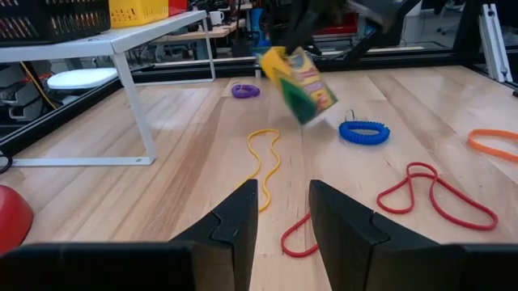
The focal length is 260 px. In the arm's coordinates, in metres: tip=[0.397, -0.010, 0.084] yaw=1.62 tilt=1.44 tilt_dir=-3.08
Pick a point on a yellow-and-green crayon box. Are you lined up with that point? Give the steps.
Yellow-and-green crayon box: pixel (298, 81)
Going straight down, the gripper lands: below the picture
Error right in the picture ≈ 0.034 m
Error up in the picture ≈ 0.230 m
Picture right, in the arm's axes = (cos(yaw), sin(yaw)) = (cos(1.62), sin(1.62)) = (-0.049, 0.999)
Picture up, in the arm's axes = (-sin(yaw), cos(yaw)) = (-0.999, -0.049)
Move = error right × picture right + error up × picture up = 0.034 × (-0.049, 0.999) + 0.230 × (-0.999, -0.049) = (-0.231, 0.023) m
Target = tip + move = (0.397, -0.010) + (-0.231, 0.023) = (0.166, 0.013) m
Distance to move = √((-0.231)² + 0.023²) = 0.232 m
Lined up (within 0.02 m)? 0.232 ≥ 0.02, so no
